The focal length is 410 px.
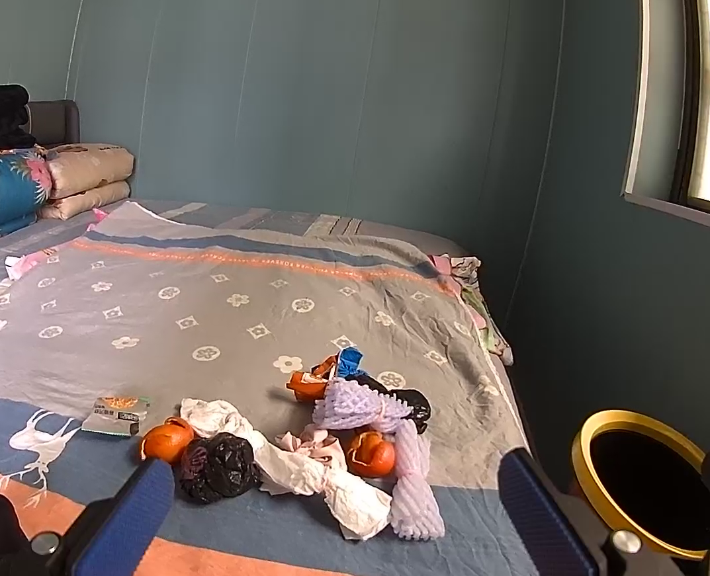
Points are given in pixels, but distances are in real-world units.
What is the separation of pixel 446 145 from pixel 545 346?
0.99 meters

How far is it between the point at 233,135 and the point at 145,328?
1.53 meters

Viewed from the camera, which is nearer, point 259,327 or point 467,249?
point 259,327

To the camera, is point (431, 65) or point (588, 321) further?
point (431, 65)

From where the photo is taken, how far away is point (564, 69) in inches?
58.43

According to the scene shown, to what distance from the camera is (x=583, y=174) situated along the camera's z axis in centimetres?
125.4

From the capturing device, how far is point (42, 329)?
58.4 centimetres

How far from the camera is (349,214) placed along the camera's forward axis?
1.94m

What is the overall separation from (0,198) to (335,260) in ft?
4.14

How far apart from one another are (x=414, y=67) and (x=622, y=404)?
5.255ft

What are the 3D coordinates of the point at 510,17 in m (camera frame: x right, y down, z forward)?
(0.738, -1.310, 1.518)

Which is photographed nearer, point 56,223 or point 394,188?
point 56,223

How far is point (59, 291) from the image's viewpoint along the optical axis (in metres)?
0.71

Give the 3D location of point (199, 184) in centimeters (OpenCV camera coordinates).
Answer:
(-80.6, -56.4, 199.6)

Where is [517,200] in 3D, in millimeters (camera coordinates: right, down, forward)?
(758, -429, 1783)

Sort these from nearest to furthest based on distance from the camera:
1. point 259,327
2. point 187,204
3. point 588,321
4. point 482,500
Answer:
1. point 482,500
2. point 259,327
3. point 588,321
4. point 187,204

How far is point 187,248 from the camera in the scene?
1013mm

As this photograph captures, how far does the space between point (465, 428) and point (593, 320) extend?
30.48 inches

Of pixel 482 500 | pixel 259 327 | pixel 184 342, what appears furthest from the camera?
pixel 259 327

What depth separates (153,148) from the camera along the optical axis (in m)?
1.97

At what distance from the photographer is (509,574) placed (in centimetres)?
28.8

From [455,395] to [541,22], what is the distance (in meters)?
1.87

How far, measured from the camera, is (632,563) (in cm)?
5.3
